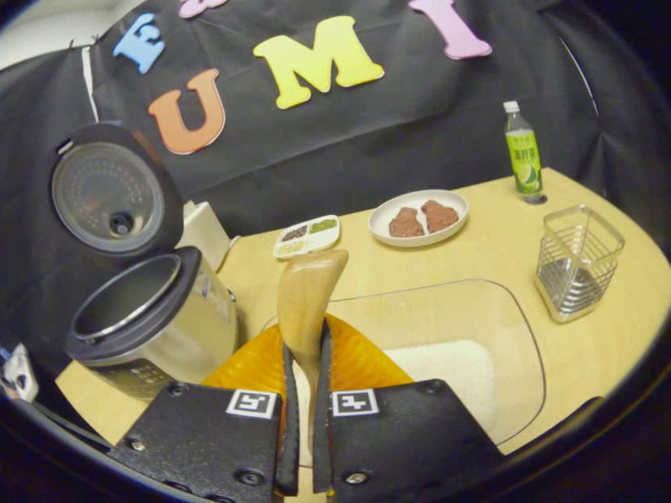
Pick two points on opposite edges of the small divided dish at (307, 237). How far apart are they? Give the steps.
Physical size ≈ 17.1 cm
Opposite edges: (274, 246), (340, 228)
Size in pixels = √((340 − 274)² + (246 − 228)²) = 68 px
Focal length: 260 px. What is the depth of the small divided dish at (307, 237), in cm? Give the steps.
Depth = focal length × physical size ÷ size in pixels = 260 × 17.1 ÷ 68 = 65.4 cm
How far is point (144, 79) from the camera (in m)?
0.739
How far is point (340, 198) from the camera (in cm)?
79.8
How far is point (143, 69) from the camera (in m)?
0.719
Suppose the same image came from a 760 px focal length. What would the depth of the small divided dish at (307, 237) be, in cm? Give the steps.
Depth = focal length × physical size ÷ size in pixels = 760 × 17.1 ÷ 68 = 191.1 cm
